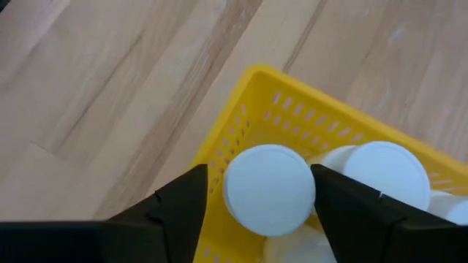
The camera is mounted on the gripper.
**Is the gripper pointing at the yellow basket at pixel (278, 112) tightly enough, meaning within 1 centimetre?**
no

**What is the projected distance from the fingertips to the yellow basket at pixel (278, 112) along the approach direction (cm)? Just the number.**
5.0

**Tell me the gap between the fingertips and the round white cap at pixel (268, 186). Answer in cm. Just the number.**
1.6

